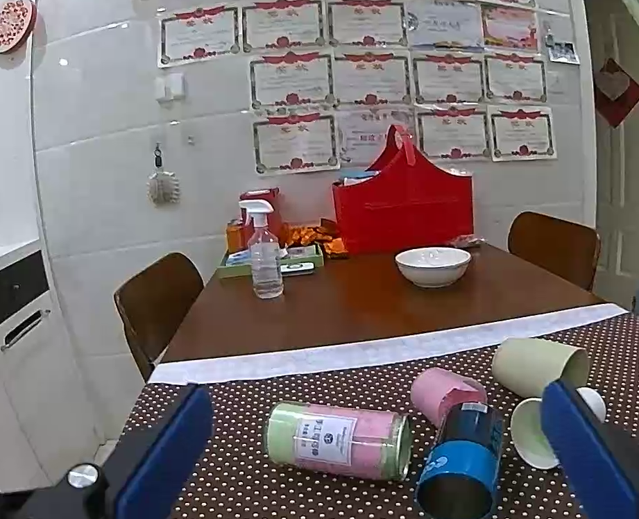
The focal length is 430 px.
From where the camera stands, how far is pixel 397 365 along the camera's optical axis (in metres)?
0.597

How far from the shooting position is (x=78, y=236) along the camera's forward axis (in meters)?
1.383

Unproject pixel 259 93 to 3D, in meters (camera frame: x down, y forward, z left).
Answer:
(-0.546, 1.331, 0.210)

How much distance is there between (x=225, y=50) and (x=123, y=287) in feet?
2.839

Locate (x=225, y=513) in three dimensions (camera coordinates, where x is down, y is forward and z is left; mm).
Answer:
(238, 347, 97)

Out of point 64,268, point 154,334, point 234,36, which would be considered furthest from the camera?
point 64,268

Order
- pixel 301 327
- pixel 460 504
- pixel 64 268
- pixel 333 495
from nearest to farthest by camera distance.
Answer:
pixel 460 504 < pixel 333 495 < pixel 301 327 < pixel 64 268

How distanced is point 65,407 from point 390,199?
137.8cm

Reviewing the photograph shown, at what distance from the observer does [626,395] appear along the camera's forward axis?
41.2 cm

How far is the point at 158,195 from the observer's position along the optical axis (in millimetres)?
1380

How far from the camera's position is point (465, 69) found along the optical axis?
4.457 ft

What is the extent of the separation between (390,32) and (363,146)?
0.420 metres

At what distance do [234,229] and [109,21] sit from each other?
90.9cm

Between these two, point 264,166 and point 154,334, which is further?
point 264,166

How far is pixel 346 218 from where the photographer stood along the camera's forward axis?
49.40 inches

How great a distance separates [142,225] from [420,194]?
933mm

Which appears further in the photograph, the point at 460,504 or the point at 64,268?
the point at 64,268

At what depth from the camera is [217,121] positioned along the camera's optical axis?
134.2cm

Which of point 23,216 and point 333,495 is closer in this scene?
point 333,495

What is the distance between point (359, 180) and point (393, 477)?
97.3 centimetres

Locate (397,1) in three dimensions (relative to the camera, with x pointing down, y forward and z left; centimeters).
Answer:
(-90.7, 128.4, -24.7)

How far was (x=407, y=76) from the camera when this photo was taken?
53.28 inches

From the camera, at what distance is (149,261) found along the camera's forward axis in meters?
1.427
